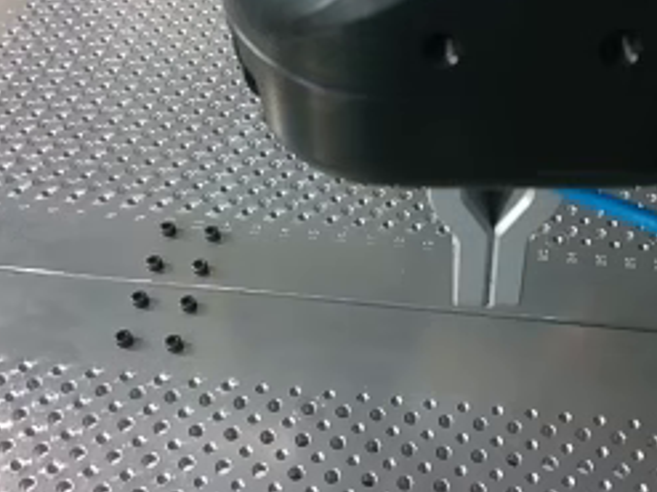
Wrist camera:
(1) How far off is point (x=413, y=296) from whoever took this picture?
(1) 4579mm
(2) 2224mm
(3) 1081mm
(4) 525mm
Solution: (4) 525mm
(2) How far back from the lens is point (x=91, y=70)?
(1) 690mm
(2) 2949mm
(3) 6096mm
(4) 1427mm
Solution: (1) 690mm
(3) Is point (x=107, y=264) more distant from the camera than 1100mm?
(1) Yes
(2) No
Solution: (2) No
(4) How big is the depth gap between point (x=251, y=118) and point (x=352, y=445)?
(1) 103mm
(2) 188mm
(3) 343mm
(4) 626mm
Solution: (2) 188mm
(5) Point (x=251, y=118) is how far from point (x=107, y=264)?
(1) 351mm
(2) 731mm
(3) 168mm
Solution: (3) 168mm
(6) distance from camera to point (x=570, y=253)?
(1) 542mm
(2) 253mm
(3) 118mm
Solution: (1) 542mm
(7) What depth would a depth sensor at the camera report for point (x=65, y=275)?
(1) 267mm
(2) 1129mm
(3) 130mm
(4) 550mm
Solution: (4) 550mm
